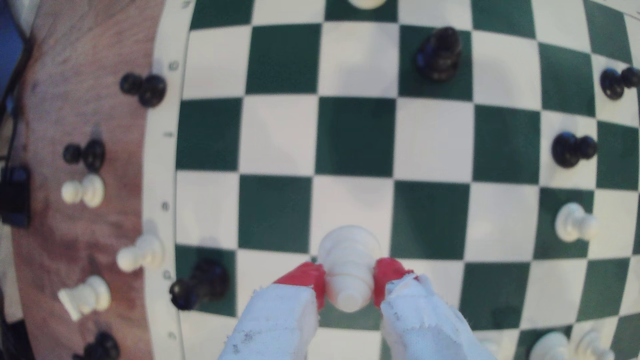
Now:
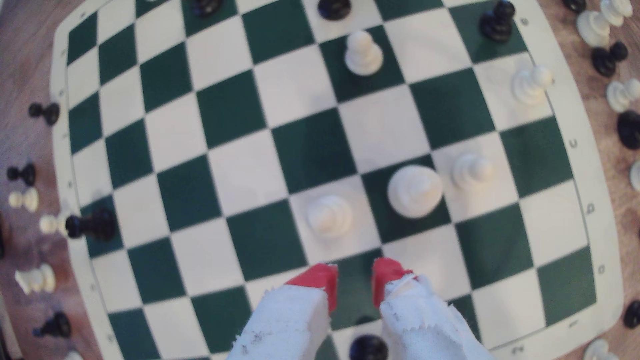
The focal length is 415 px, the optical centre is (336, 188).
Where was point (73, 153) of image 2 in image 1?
[180, 168]
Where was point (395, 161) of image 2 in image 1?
[553, 325]
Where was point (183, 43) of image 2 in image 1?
[393, 104]
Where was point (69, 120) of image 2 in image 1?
[180, 117]
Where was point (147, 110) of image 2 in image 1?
[321, 171]
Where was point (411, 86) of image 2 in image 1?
[592, 263]
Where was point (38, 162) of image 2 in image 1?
[113, 146]
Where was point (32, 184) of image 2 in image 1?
[97, 171]
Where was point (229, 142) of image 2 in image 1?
[420, 260]
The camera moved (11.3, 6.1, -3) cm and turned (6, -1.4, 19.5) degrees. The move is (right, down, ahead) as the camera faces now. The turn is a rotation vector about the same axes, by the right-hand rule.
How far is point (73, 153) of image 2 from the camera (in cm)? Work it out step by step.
In image 1: (180, 168)
Lens distortion: too large to triangulate
Depth: about 23.1 cm
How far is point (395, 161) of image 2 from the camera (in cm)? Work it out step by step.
In image 1: (553, 325)
Lens distortion: too large to triangulate
Depth: about 20.1 cm
